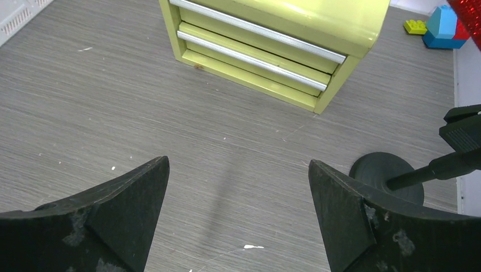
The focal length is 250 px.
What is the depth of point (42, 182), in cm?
35.3
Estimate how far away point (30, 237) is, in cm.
5.4
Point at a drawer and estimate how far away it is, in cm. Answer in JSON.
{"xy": [296, 76], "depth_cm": 35.7}
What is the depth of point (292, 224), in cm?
34.9
